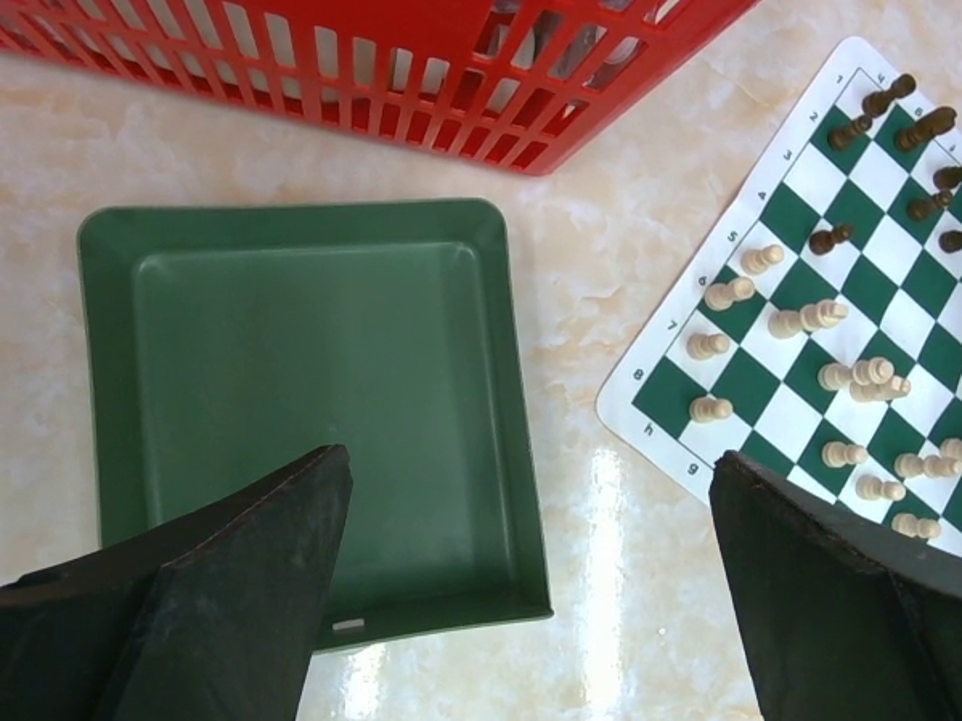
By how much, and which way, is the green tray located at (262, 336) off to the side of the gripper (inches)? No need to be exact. Left 5 inches
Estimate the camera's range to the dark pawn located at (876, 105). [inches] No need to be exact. 17 inches
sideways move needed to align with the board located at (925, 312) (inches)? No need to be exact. Right 11 inches
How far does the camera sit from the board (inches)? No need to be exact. 17 inches
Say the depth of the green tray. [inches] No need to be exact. 13 inches
